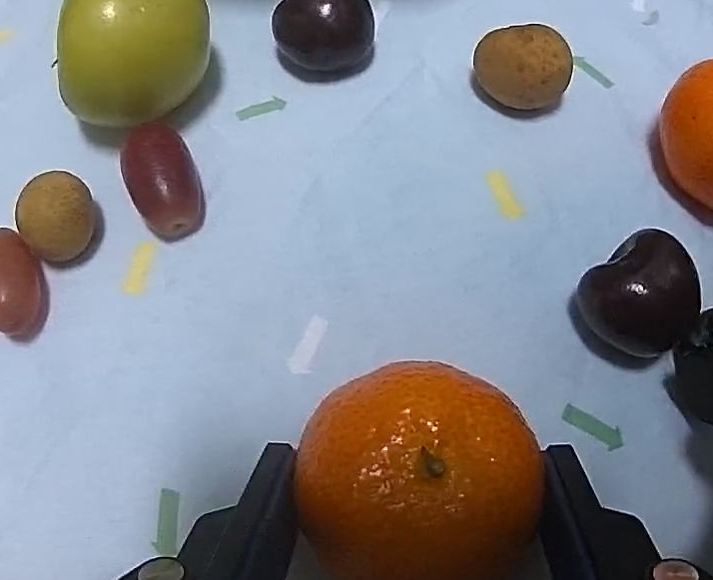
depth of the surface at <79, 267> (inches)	6
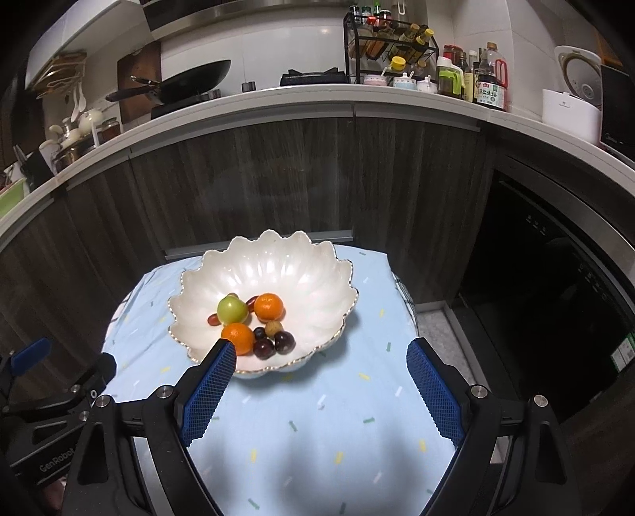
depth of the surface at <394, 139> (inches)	20
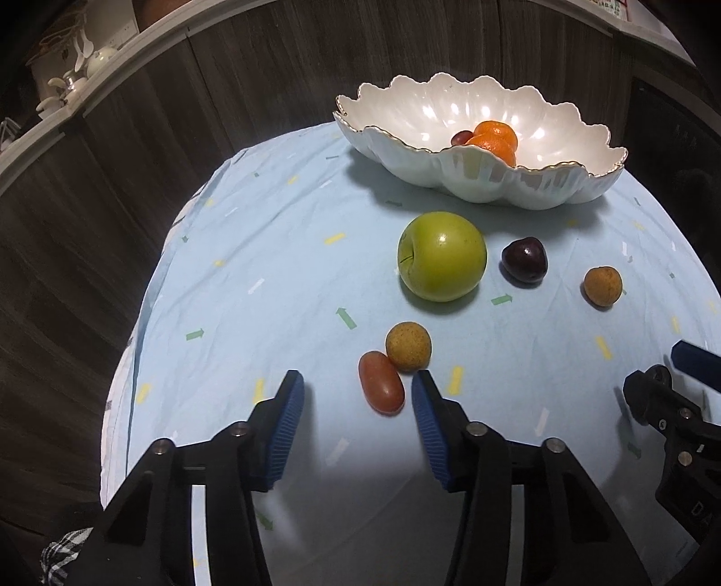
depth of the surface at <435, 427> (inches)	3
